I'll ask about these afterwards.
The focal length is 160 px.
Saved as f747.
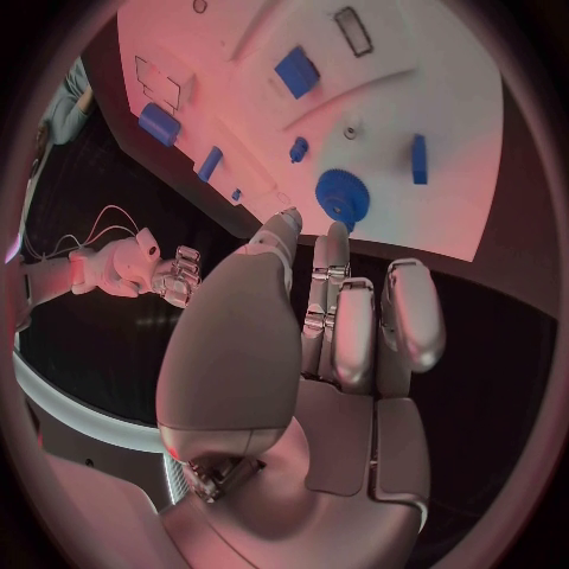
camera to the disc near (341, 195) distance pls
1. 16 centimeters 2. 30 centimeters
1
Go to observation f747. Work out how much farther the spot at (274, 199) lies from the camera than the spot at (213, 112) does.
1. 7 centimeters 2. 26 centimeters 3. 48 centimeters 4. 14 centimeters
4
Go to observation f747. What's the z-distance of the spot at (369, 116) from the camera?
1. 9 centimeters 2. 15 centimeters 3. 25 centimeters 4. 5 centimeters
1
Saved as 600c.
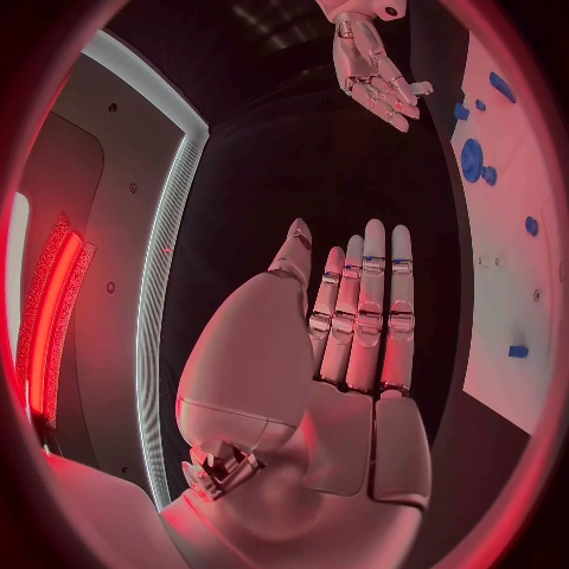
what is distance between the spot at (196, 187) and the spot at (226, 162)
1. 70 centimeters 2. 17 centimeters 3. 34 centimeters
3
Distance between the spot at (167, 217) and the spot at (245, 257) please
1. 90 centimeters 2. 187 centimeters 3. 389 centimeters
1
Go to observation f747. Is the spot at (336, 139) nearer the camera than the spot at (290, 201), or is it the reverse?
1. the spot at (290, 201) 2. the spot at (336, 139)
2
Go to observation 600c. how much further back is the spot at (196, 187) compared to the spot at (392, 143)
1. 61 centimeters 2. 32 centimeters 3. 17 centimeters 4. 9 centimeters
1
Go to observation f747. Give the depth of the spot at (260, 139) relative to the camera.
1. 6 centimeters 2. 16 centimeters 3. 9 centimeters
2
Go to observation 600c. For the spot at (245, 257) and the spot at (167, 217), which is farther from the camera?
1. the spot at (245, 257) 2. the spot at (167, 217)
2
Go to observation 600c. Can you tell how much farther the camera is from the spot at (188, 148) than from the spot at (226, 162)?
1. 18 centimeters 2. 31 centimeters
1
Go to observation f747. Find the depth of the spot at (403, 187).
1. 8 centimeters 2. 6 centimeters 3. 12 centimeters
3
